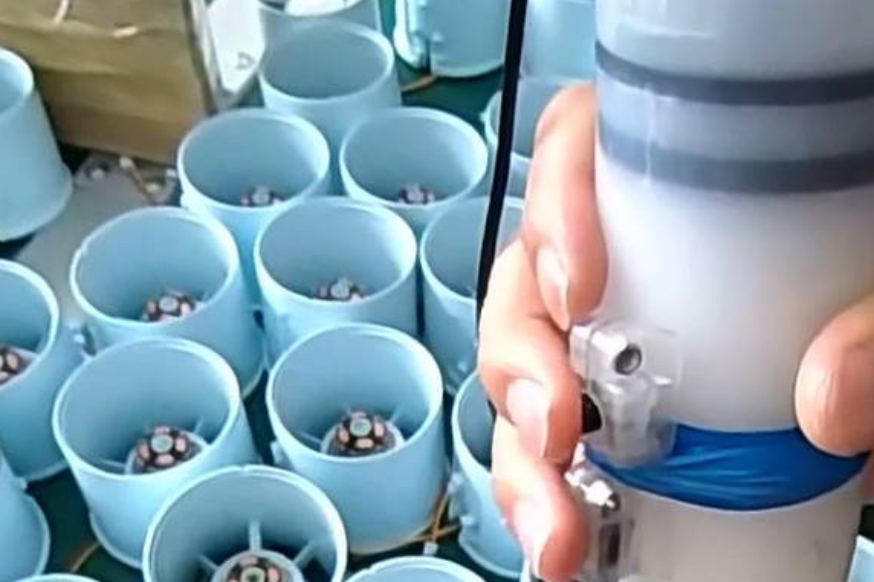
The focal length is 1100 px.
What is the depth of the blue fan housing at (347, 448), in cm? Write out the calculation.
Endpoints: (356, 325), (356, 557)
Physical size ≈ 7.2 cm
Size in pixels = 557 - 325 = 232 px
Depth = focal length × physical size / size in pixels = 1100 × 7.2 / 232 = 34.1 cm
